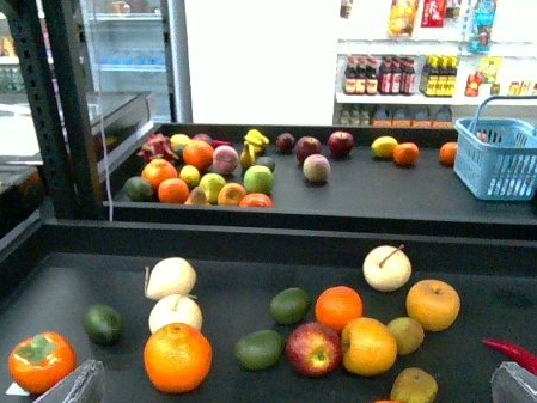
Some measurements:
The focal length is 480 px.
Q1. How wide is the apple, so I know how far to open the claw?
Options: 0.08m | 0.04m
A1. 0.08m

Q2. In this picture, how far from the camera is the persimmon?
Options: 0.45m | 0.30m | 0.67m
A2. 0.67m

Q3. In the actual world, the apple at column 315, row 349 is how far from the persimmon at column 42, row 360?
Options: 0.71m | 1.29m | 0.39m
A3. 0.39m

